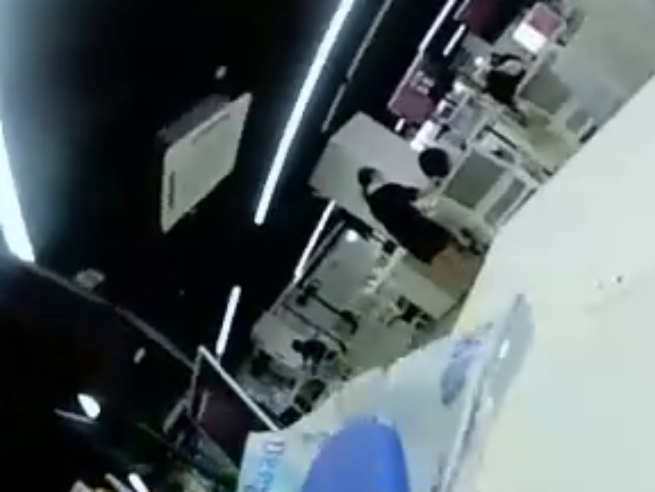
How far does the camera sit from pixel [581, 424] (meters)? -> From the viewpoint of this photo, pixel [581, 424] is 0.37 meters away.
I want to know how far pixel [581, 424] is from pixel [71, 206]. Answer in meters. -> The vector from pixel [581, 424] to pixel [71, 206] has a length of 3.13 meters.
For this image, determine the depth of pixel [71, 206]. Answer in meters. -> Pixel [71, 206] has a depth from the camera of 2.80 meters.
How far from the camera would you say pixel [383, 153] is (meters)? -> Along the camera's viewing axis, pixel [383, 153] is 5.99 meters out.
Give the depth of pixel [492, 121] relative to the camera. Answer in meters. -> Pixel [492, 121] lies at roughly 3.51 meters from the camera.
